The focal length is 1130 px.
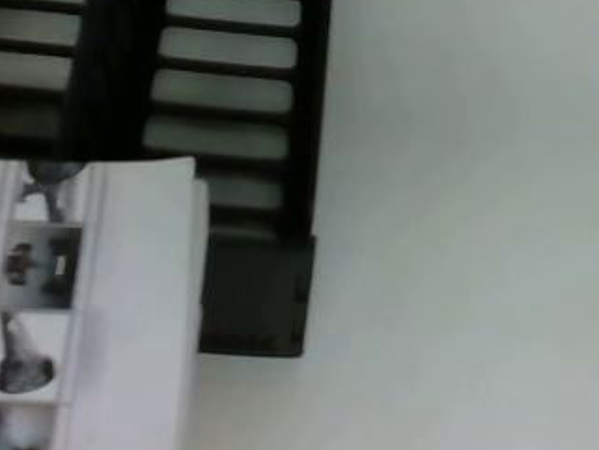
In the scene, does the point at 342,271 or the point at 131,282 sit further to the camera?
the point at 342,271

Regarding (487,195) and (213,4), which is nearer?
(487,195)

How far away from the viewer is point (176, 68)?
0.50m

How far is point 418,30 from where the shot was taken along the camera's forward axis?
52.3cm

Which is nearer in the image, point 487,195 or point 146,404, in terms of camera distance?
point 146,404

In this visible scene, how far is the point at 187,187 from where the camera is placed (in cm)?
32.0

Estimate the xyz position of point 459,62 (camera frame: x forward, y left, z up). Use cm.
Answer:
(51.5, -7.4, 7.5)

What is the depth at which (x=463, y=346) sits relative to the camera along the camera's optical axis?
0.45 metres

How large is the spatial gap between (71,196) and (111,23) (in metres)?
0.12

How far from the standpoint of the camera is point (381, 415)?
431 mm

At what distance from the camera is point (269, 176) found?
1.565 ft

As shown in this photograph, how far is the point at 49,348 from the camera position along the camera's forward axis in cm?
30.6

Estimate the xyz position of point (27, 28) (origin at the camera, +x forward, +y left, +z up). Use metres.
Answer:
(0.511, 0.121, 0.087)

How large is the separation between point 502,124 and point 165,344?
0.24 metres

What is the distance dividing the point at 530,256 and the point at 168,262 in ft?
0.66

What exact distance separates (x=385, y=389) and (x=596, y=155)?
5.79 inches

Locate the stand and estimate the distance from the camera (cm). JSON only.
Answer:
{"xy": [221, 17], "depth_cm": 52.0}

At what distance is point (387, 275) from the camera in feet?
1.51
